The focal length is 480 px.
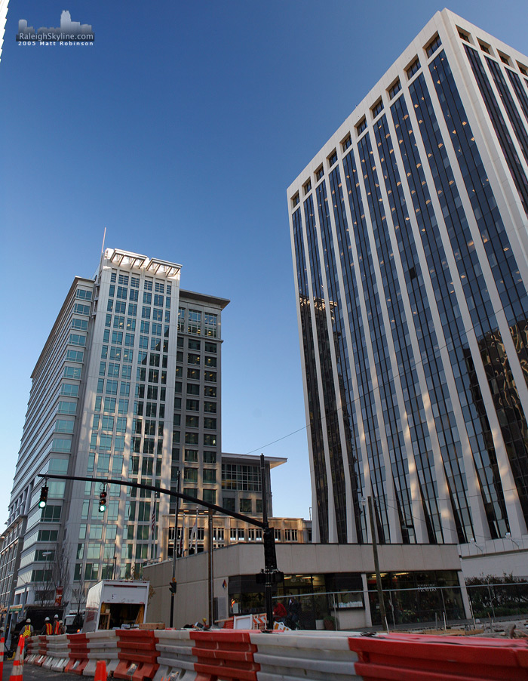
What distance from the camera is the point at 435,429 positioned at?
63031mm

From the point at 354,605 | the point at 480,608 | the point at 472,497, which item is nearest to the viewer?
the point at 480,608

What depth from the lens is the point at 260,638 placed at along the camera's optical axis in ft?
25.6

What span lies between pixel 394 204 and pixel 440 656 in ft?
255

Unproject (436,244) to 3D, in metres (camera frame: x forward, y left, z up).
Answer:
(67.12, -24.33, 13.47)

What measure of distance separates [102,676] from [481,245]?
6156 cm

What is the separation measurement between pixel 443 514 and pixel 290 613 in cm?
3727

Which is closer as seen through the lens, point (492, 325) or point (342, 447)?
point (492, 325)

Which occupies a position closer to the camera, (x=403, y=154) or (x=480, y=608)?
(x=480, y=608)

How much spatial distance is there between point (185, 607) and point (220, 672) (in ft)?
109

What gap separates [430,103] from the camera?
2827 inches

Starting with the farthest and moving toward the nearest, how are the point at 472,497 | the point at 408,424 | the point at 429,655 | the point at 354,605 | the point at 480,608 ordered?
1. the point at 408,424
2. the point at 472,497
3. the point at 354,605
4. the point at 480,608
5. the point at 429,655

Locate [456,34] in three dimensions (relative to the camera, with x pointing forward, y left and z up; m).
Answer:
(69.25, -28.06, 44.54)

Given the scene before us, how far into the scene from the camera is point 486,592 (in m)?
25.9

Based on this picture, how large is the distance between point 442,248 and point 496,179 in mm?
10952

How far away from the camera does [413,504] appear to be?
63.9 meters

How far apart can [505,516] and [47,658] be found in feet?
160

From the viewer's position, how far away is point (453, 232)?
211 feet

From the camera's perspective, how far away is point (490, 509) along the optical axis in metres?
54.2

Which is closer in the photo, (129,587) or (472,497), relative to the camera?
(129,587)

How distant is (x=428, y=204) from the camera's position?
227 ft

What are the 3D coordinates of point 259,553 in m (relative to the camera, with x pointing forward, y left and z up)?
(34.34, 0.30, -15.33)

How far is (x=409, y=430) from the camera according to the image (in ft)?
220
